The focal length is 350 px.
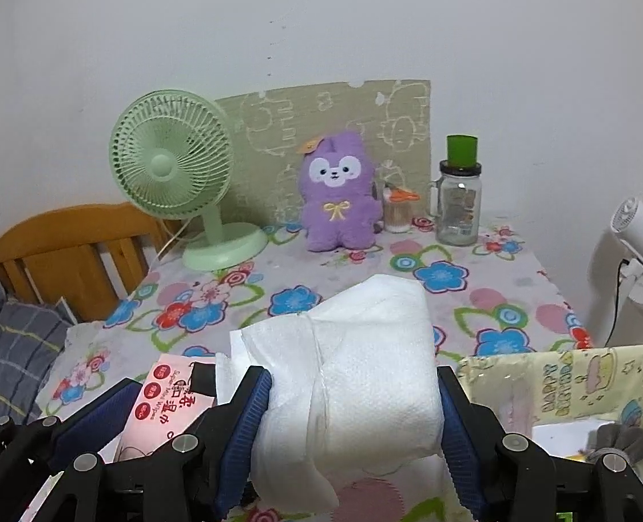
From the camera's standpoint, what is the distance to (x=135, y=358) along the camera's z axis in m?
0.419

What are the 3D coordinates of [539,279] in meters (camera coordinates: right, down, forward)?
(0.331, 0.024, 0.465)

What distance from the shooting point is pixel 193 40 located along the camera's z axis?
58.5 cm

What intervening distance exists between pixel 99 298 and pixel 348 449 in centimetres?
105.2

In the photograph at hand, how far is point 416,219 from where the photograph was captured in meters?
0.702

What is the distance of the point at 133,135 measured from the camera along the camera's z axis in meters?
0.461

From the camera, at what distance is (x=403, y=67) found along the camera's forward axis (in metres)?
0.578

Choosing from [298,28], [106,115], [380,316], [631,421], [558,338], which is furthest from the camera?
[106,115]

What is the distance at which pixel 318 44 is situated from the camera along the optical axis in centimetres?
57.6

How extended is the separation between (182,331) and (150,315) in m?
0.091

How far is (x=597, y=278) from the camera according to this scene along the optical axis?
2.346ft

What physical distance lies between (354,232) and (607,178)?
0.609 m

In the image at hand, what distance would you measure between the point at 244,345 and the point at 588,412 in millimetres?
301

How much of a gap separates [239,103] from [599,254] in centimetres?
90.6

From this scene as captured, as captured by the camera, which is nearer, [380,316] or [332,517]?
[380,316]

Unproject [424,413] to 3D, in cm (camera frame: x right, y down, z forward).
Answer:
(2.9, 4.3, 8.9)

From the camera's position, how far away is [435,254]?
56.3cm

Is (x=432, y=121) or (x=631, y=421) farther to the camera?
(x=432, y=121)

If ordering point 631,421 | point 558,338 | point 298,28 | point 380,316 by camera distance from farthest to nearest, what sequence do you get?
1. point 298,28
2. point 558,338
3. point 631,421
4. point 380,316

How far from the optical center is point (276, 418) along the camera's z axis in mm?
97

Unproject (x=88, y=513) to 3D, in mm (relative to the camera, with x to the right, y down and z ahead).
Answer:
(-49, 49, 46)

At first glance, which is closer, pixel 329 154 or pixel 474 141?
pixel 474 141

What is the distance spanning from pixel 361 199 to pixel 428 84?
0.266m
